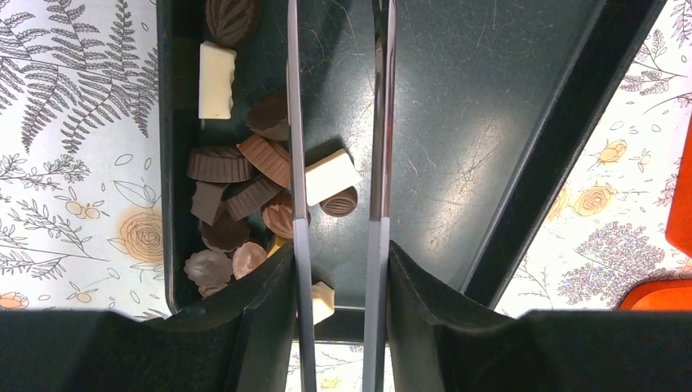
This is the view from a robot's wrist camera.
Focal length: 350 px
Query: Can you tell how far point 334,302 is from the camera? Round it.
Result: It's 28 cm away.
Query: Can you tell how far point 543,15 is from the camera? Round it.
Result: It's 19 cm away.
Query: Can you tell how far point 330,237 is from the camera? Round it.
Result: It's 25 cm away.
Query: Can you tell how far point 557,302 is from the camera? Round it.
Result: It's 32 cm away.
Query: Can you tell how far point 472,243 is from the camera? Round it.
Result: It's 27 cm away.
